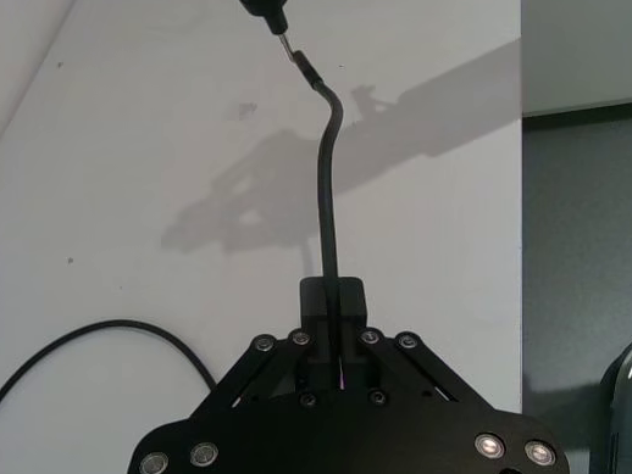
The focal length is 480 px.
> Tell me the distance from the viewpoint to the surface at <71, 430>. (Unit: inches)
The surface at <71, 430> sits about 11.2 in away.
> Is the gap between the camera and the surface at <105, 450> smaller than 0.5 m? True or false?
True
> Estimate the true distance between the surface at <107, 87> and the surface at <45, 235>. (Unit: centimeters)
Around 15.8 cm, point to point.
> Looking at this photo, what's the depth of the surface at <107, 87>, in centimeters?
About 44.9 cm.
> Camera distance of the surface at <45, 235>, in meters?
The camera is 0.376 m from the surface at <45, 235>.
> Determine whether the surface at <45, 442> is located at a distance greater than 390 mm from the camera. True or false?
False
